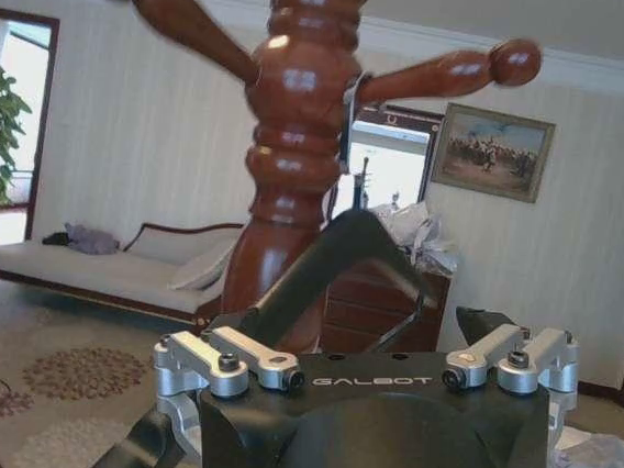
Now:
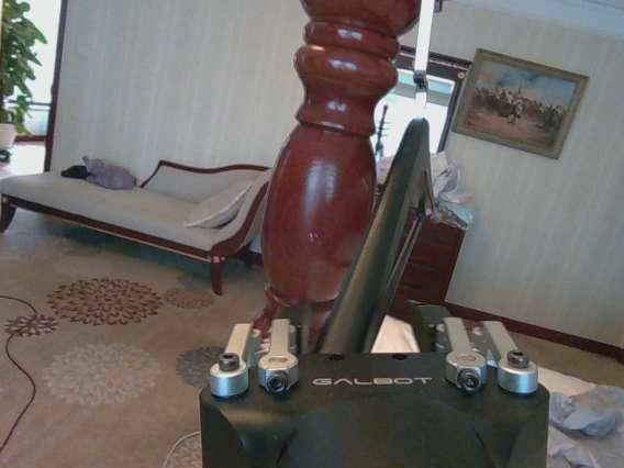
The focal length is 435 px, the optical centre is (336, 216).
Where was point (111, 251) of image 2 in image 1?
[92, 318]
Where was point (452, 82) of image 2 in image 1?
[426, 135]
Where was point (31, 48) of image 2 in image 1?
[15, 119]
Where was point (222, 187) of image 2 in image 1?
[206, 247]
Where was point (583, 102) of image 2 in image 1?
[553, 148]
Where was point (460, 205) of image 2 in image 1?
[444, 253]
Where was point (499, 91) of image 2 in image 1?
[472, 141]
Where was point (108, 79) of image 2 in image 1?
[91, 146]
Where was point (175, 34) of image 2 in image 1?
[157, 101]
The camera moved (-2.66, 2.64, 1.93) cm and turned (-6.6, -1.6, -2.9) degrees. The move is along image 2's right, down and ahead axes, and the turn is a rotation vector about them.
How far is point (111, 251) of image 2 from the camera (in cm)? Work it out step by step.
Match in image 1: (92, 318)
Lens distortion: small
Corrected for the turn = (92, 318) rotated by (6.6, 1.6, 2.9) degrees = (109, 254)
Parallax in y = 254 - 251 = 3 px, too small to triangulate
Depth ≈ 305.0 cm
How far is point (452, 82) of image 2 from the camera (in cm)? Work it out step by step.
Match in image 1: (426, 135)
Lens distortion: small
Corrected for the turn = (426, 135) rotated by (6.6, 1.6, 2.9) degrees = (447, 86)
Parallax in x = 447 - 452 = -5 px, too small to triangulate
Depth ≈ 309.9 cm
